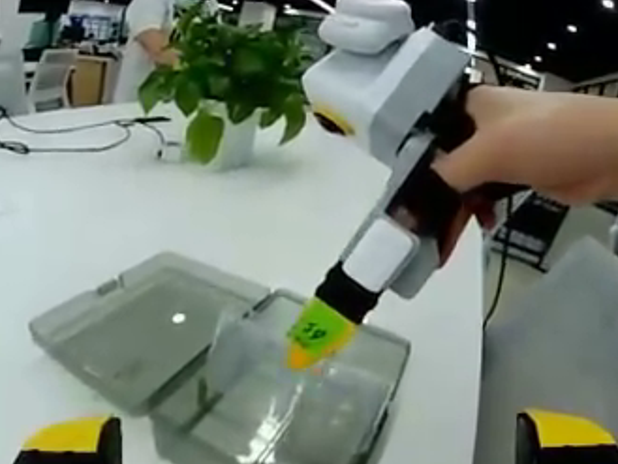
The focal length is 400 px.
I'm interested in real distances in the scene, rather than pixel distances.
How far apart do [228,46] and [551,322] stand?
651 millimetres

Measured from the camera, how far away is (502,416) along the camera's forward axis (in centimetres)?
27.7

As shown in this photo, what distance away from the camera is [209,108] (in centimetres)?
66.1

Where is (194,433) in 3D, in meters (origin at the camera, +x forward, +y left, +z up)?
(0.221, 0.073, -0.127)

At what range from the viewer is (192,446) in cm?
17.2

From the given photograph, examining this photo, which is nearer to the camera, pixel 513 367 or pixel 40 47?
pixel 513 367

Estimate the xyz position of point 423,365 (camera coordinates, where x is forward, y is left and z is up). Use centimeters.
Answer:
(33.7, -10.5, -12.1)

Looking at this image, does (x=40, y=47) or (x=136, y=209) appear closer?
(x=136, y=209)

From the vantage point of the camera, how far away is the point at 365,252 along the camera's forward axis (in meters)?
0.173

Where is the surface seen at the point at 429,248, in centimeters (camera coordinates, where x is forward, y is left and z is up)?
(18.1, -5.7, -0.8)

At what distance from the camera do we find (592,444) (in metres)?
0.073

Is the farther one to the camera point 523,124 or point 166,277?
point 166,277

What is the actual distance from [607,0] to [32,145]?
16.722ft

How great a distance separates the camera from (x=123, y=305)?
0.938ft

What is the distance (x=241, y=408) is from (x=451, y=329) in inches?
10.02

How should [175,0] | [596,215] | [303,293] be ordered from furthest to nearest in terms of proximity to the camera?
[596,215] > [175,0] > [303,293]

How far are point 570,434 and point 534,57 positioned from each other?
6775mm

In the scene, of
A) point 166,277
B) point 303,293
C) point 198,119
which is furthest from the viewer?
point 198,119

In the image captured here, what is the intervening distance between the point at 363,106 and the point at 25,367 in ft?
0.923

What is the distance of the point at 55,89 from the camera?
7.696 ft

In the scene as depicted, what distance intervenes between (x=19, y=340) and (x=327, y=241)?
0.400m

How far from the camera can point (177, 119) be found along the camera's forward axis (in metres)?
1.116

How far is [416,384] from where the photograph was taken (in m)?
0.313
